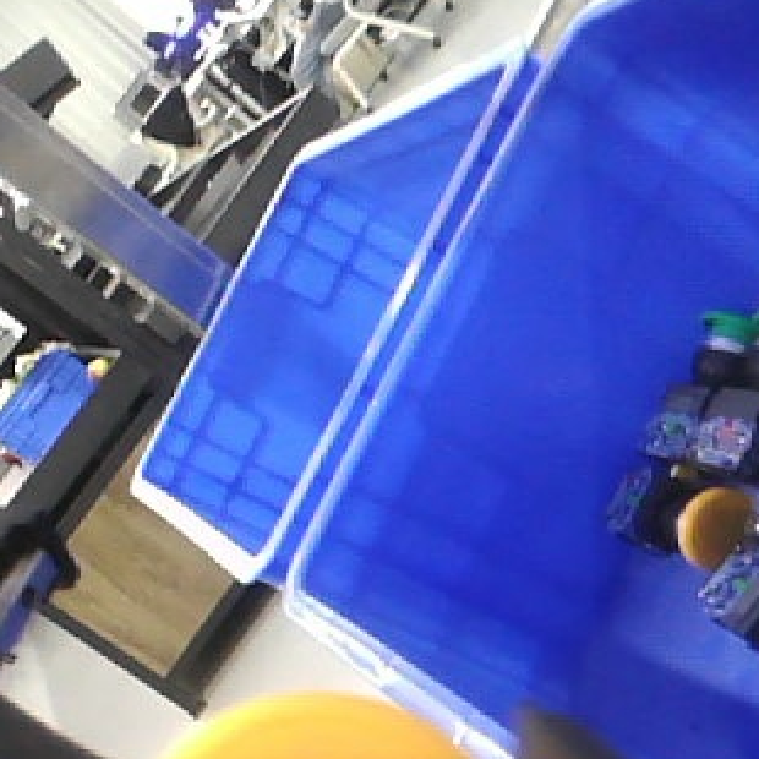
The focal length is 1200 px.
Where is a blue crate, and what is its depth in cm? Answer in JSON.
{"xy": [275, 390], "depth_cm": 99.9}
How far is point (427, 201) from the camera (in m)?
0.905
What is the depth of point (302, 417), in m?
1.004
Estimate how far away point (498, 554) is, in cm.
59.8
